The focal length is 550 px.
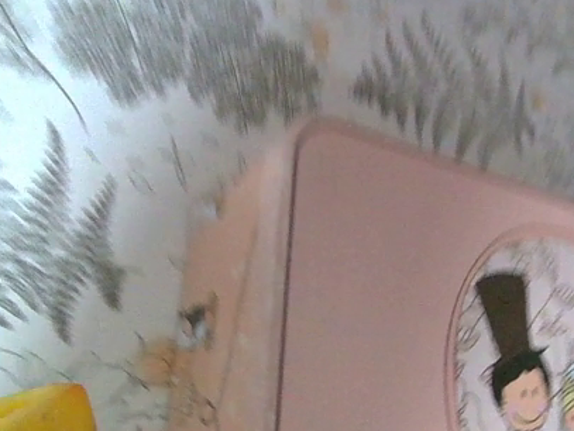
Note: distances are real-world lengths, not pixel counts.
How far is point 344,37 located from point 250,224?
0.558 ft

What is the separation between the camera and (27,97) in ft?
0.69

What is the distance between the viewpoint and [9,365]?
190mm

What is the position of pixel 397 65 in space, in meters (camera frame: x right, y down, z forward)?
(0.063, -0.086, 0.309)

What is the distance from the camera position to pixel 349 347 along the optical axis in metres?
0.15

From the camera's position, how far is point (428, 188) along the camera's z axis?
181 millimetres

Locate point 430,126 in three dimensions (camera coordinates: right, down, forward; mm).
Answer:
(84, -52, 313)

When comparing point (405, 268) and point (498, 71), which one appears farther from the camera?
point (498, 71)

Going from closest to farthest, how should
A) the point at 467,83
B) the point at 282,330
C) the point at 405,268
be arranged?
the point at 282,330, the point at 405,268, the point at 467,83

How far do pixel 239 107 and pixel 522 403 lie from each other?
0.554 ft

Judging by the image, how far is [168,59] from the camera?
0.791 feet

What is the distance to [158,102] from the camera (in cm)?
23.5

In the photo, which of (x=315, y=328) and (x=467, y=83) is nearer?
(x=315, y=328)

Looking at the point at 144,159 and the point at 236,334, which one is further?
the point at 144,159

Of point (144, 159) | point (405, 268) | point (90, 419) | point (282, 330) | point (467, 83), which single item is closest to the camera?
point (90, 419)

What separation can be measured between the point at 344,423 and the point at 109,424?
9.4 centimetres

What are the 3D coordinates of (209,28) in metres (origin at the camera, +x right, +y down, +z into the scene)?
(-0.035, -0.085, 0.254)

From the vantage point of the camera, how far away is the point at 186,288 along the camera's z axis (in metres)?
0.22

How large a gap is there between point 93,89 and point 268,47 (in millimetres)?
86

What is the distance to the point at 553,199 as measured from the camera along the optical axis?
216 mm

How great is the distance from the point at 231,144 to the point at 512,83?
0.729 feet

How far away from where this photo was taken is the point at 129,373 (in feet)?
0.68

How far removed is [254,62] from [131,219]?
96mm
